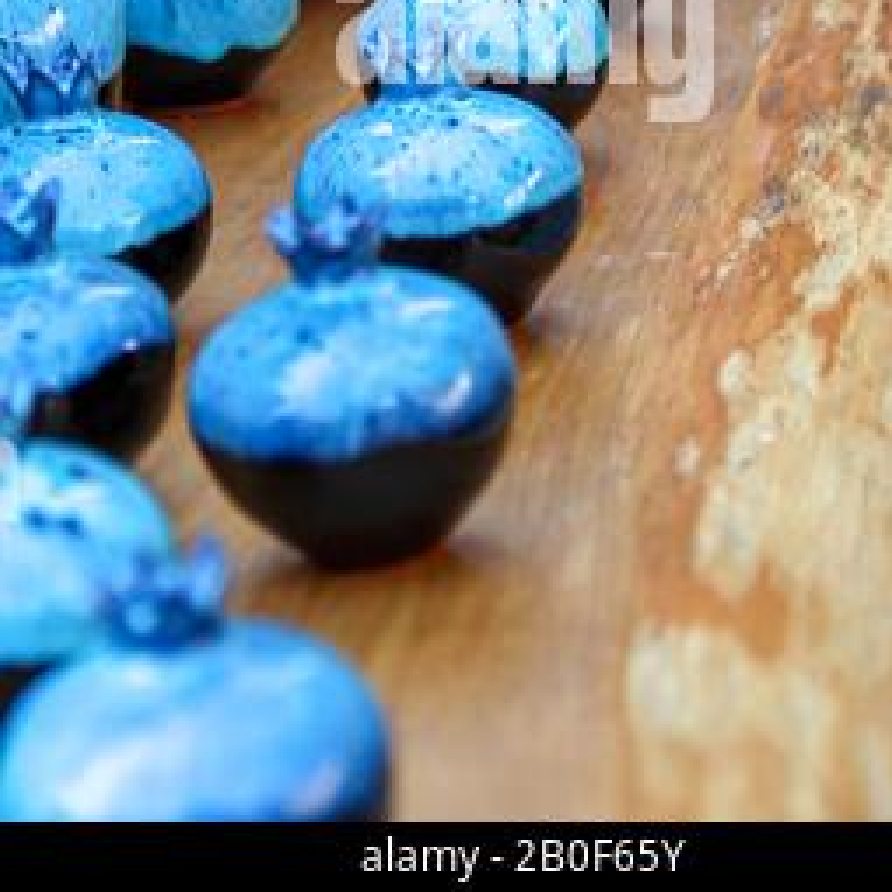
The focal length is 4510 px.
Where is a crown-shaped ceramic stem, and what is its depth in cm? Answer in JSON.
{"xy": [169, 599], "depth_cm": 95.1}
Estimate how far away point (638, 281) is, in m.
1.284
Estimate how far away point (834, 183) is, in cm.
137.4
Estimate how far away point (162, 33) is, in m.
1.372
